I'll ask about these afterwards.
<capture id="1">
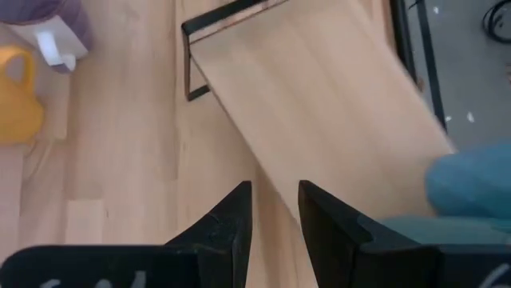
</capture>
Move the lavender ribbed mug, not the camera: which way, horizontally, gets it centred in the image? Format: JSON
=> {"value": "right"}
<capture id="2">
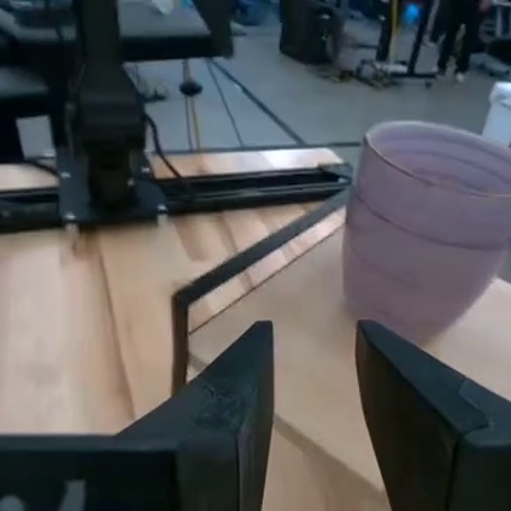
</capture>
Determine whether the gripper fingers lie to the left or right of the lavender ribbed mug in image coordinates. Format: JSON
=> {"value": "left"}
